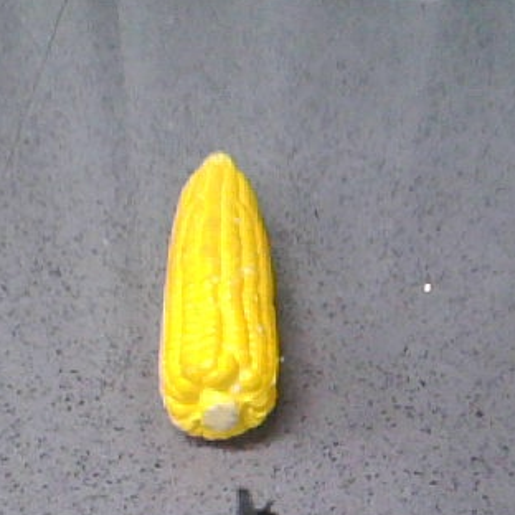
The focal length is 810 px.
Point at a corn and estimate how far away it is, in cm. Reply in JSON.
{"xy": [218, 363], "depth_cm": 30.1}
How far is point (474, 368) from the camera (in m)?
0.361
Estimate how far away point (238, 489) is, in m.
0.318
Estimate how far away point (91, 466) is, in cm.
32.5
